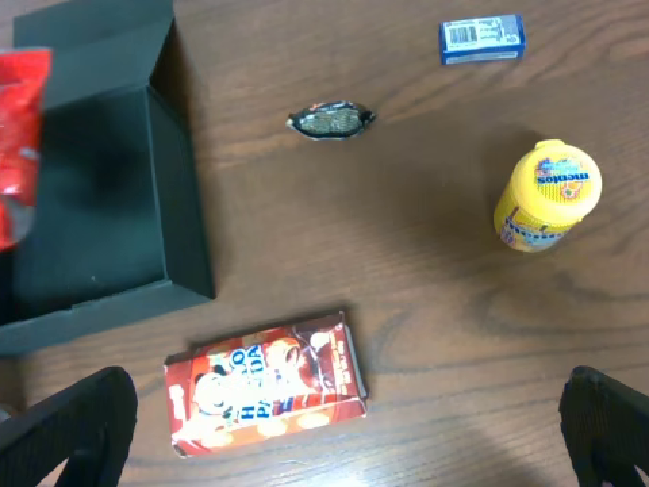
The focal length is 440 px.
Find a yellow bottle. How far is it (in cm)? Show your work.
Position in the image: (549, 198)
Edges: (515, 168), (572, 225)
Size in the image = √((572 − 515)² + (225 − 168)²) = 81 px
Real size ≈ 5.4 cm
Distance from the camera = focal length × real size / size in the image = 440 × 5.4 / 81 = 29.3 cm
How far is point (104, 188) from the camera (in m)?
0.435
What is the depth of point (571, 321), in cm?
34.6
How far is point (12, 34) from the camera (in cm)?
52.7
